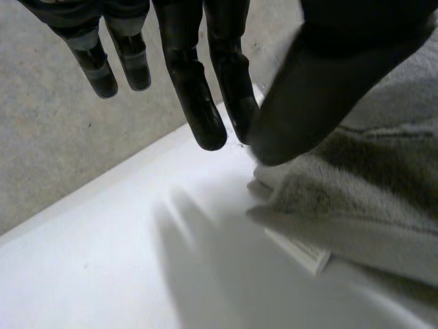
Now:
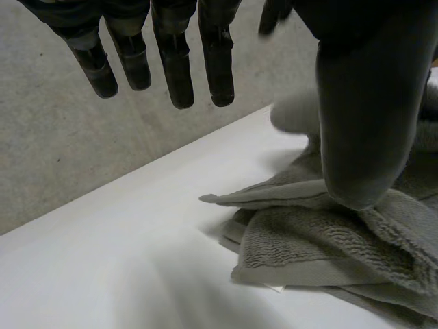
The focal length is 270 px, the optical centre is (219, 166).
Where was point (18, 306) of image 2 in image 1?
[32, 289]
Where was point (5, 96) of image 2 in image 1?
[23, 56]
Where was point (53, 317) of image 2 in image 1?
[60, 307]
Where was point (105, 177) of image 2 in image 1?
[142, 141]
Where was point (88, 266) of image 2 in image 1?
[109, 240]
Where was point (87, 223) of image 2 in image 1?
[118, 190]
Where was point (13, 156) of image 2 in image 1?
[42, 124]
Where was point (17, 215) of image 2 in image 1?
[56, 187]
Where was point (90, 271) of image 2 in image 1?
[110, 247]
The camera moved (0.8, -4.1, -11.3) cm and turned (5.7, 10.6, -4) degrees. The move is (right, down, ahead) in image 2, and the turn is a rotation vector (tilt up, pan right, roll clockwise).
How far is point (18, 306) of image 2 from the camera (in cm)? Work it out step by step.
In image 1: (32, 289)
Lens distortion: small
Corrected for the turn = (32, 289) rotated by (-5.7, -10.6, 4) degrees = (-80, 330)
Shift in x = -80 - 18 = -98 px
Pixels from centre = -80 - 219 = -299 px
Depth = (focal length × move right - pixels from centre × move ahead) / shift = (270 × 0.8 - (-299) × (-11.3)) / (-98) = (216 - 3378.7) / (-98) = -3162.7 / (-98) = 32.3 cm
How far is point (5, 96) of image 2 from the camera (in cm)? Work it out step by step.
In image 1: (23, 56)
Lens distortion: small
Corrected for the turn = (23, 56) rotated by (-5.7, -10.6, 4) degrees = (-46, 54)
Shift in x = -46 - 5 = -51 px
Pixels from centre = -46 - 219 = -265 px
Depth = (focal length × move right - pixels from centre × move ahead) / shift = (270 × 0.8 - (-265) × (-11.3)) / (-51) = (216 - 2994.5) / (-51) = -2778.5 / (-51) = 54.5 cm
